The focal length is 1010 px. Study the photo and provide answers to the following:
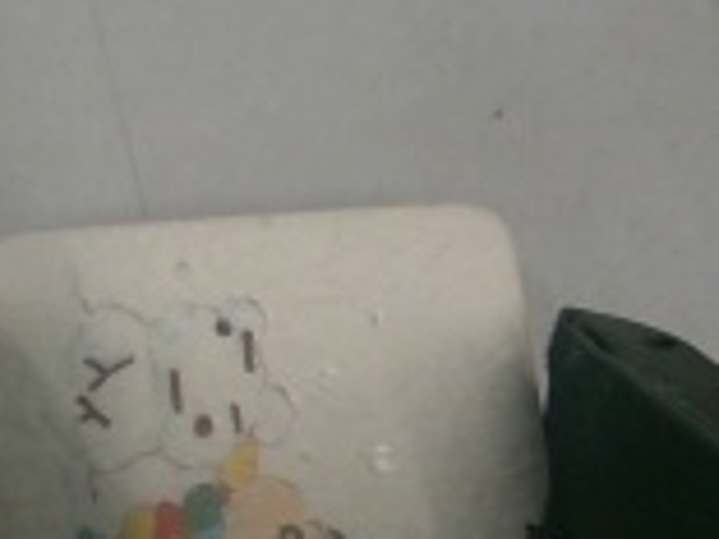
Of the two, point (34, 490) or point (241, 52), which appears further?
point (241, 52)

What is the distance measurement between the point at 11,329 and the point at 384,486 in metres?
0.036

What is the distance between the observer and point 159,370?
0.288 feet

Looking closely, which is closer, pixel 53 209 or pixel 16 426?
pixel 16 426

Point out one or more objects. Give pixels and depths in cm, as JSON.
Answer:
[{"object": "small white square eraser", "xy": [260, 495], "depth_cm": 8.6}]

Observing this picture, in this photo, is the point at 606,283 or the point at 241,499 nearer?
the point at 241,499

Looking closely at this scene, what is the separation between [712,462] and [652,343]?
18 mm

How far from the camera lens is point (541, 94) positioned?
0.135 metres

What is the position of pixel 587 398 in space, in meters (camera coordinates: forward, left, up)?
(0.089, -0.019, -0.011)

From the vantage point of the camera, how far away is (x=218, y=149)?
0.126 metres

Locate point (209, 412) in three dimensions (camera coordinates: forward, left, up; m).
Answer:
(0.087, 0.013, -0.013)

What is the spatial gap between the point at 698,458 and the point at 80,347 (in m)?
0.050

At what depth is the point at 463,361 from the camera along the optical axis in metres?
0.094

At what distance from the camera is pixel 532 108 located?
5.28 inches

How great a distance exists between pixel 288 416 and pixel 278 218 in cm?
1.9

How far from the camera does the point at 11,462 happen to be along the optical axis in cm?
8.4

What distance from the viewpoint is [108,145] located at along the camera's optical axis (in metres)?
0.123

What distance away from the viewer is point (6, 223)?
118 millimetres
